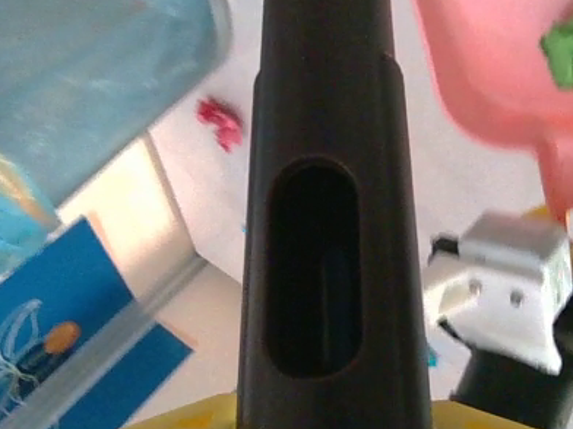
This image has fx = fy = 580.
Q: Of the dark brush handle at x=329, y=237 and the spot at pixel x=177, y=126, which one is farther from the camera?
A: spot at pixel x=177, y=126
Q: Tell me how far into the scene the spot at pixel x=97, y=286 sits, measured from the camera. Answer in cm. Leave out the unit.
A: 96.8
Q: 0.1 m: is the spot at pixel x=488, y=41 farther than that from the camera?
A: yep
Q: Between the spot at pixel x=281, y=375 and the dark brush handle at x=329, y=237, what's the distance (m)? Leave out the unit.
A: 0.021
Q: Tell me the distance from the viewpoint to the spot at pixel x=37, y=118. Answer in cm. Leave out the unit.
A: 40.3
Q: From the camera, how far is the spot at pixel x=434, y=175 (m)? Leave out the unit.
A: 0.477
